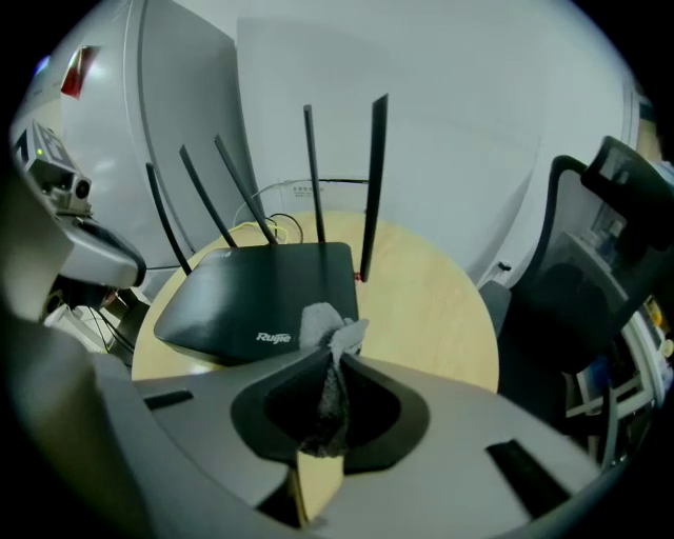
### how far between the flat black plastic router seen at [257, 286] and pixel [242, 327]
2.1in.

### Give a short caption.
Gripper holding a cloth by a router

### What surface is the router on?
A round light-wood table

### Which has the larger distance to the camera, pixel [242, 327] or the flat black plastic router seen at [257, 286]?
The flat black plastic router seen at [257, 286].

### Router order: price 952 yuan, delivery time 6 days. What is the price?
952 yuan

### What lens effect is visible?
Fisheye distortion with dark corners

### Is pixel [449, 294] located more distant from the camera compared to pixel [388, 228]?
Nope.

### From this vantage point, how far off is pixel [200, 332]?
5.1in.

